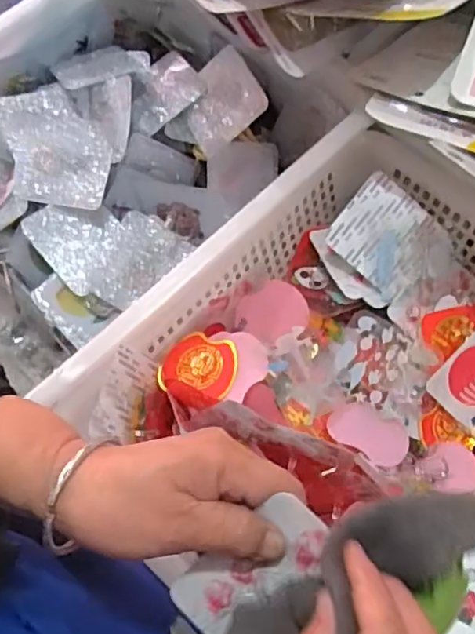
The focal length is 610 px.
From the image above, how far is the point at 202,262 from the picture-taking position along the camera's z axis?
18.72 inches

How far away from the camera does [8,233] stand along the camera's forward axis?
56.5 cm

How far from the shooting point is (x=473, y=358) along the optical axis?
48.3 cm

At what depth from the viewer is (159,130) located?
0.591 m

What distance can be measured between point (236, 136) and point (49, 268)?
203mm

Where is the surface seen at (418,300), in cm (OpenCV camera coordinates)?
(15.5, -1.4, 52.1)

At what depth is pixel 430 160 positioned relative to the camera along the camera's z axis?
52.6 centimetres

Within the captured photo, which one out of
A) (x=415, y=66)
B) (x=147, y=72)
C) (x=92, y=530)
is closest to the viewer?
(x=92, y=530)

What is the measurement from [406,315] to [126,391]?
23.9 centimetres

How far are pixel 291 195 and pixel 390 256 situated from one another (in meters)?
0.098

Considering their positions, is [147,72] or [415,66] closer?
[415,66]

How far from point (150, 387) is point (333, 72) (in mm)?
305

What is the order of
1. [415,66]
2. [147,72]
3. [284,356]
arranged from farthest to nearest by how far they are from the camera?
[147,72] → [415,66] → [284,356]

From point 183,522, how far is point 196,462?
26mm

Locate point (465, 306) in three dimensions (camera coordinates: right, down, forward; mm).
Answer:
(189, -9, 502)

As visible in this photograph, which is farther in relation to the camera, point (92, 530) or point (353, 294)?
point (353, 294)

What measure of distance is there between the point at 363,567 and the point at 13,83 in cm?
53.8

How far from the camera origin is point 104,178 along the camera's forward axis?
56.5cm

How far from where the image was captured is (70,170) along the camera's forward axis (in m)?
0.562

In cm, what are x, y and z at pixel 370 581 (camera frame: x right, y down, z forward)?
(5.4, 10.8, 24.3)

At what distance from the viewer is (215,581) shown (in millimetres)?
289

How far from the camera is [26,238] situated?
0.542 meters
